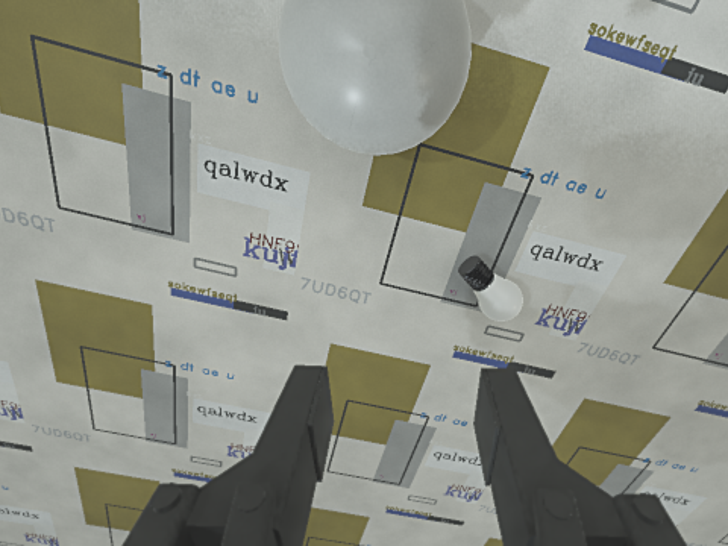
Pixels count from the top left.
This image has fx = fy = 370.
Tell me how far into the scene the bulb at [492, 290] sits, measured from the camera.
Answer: 188 millimeters
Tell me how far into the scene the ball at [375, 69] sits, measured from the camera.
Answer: 107 millimeters
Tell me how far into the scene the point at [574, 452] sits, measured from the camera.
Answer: 266 millimeters
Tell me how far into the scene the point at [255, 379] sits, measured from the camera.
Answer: 257 millimeters
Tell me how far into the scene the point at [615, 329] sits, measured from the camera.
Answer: 215 millimeters
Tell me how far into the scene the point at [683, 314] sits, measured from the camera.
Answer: 206 millimeters
